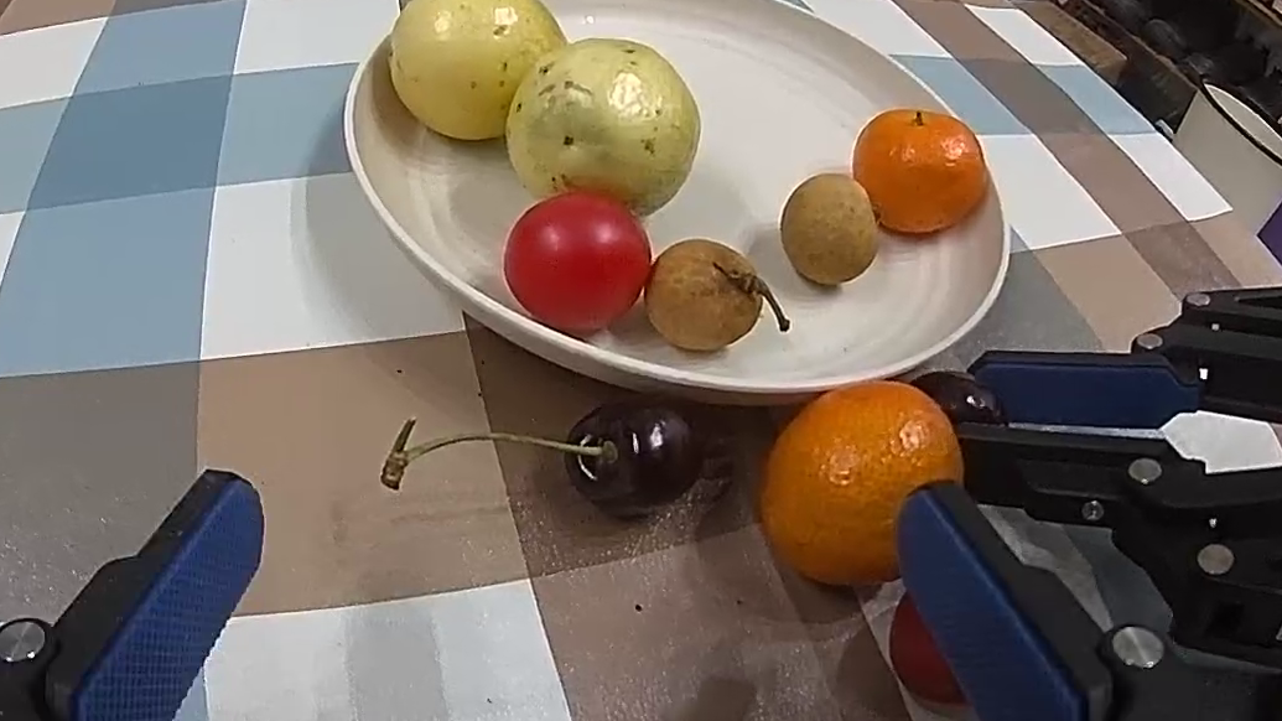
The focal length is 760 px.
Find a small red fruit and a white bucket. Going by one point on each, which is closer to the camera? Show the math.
Small red fruit: at (574, 257), depth ~ 21.2 cm
White bucket: at (1228, 139), depth ~ 107.8 cm
Depths: 21.2 < 107.8
Closer to the camera: small red fruit
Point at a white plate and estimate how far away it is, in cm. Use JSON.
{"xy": [787, 88], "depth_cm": 35.5}
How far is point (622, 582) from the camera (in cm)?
18.2
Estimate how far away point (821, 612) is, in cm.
18.0
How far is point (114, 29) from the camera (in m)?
0.343
